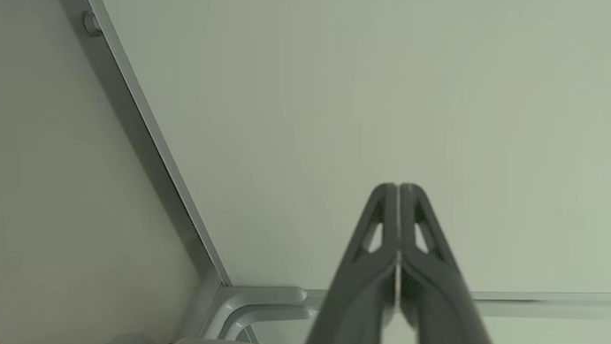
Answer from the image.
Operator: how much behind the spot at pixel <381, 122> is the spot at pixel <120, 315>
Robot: 5.0 in more distance.
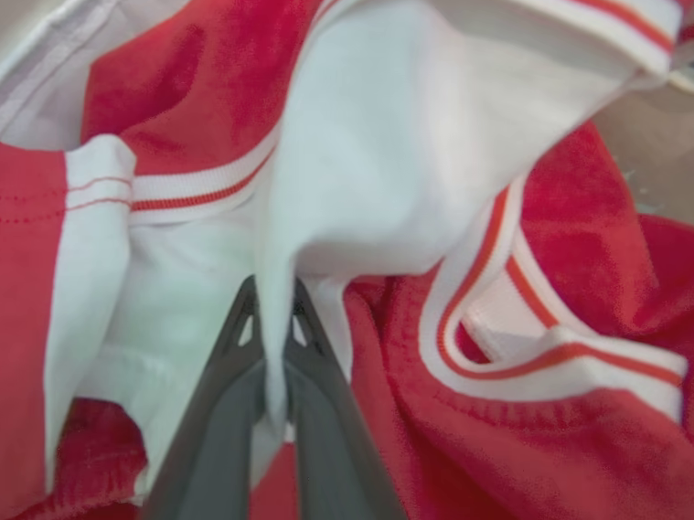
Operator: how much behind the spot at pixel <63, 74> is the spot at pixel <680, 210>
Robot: 1.1 in more distance.
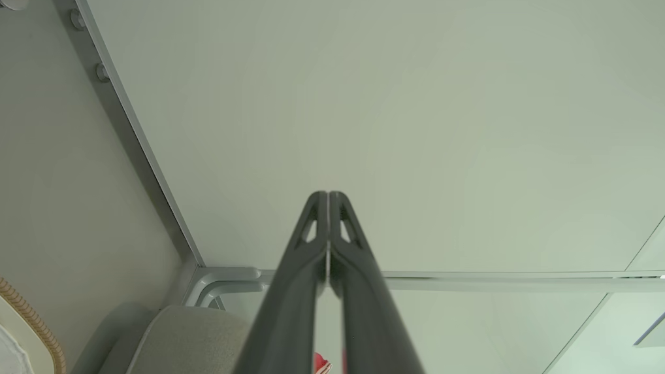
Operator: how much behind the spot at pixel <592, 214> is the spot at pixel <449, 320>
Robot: 10.8 in more distance.
